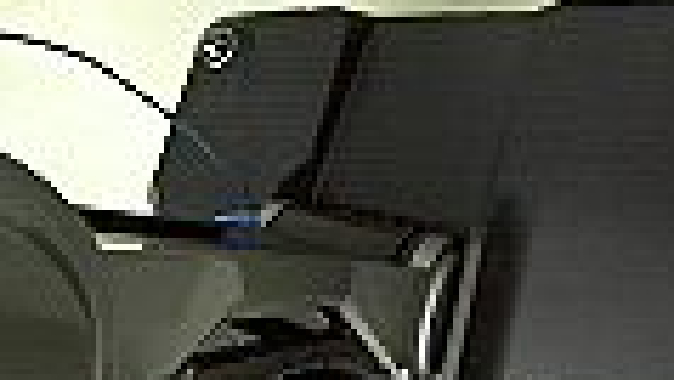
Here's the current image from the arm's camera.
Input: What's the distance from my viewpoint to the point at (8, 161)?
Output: About 14.7cm from the camera.
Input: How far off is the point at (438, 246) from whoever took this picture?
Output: Around 39.9cm.
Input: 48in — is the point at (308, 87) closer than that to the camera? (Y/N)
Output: Y
